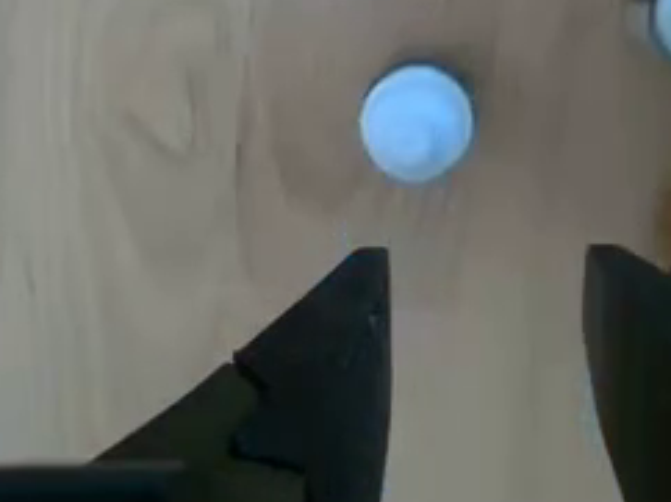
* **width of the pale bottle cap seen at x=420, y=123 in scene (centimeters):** 1.8
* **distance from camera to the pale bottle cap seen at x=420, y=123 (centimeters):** 14.3
